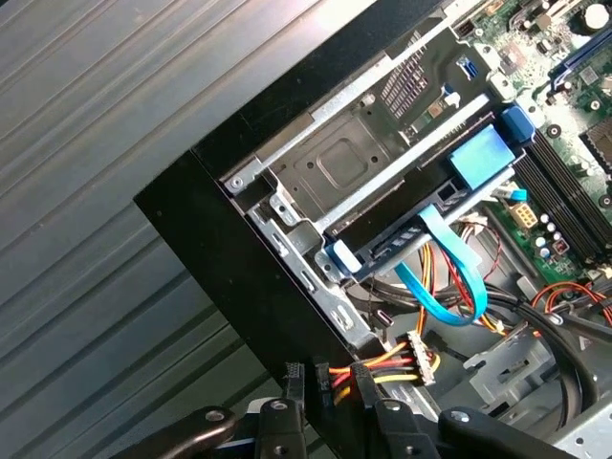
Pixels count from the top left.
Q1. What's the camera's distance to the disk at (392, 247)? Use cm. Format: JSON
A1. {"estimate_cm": 19.5}

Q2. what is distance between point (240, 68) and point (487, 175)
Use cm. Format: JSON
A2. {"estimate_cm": 25.4}

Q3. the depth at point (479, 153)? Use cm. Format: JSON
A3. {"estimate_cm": 18.4}

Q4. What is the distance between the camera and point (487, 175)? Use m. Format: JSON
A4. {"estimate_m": 0.186}

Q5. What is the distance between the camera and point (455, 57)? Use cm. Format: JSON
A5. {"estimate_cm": 19.6}

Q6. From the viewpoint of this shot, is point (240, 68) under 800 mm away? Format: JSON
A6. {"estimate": true}

